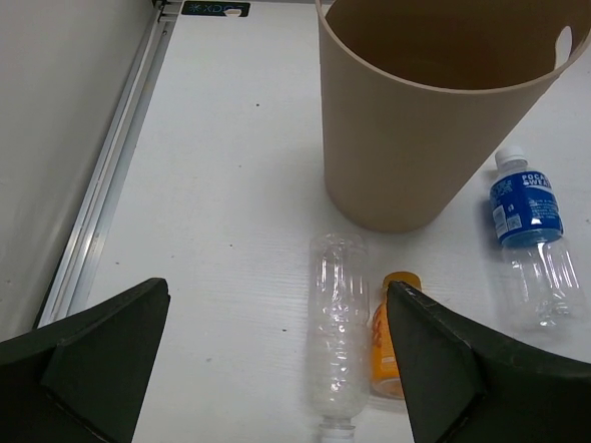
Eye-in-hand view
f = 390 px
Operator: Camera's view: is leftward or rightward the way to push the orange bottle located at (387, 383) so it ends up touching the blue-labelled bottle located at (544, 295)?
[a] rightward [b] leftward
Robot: a
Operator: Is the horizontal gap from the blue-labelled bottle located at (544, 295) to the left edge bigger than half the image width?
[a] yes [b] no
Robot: a
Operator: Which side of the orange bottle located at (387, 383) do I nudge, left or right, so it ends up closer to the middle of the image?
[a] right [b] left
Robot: a
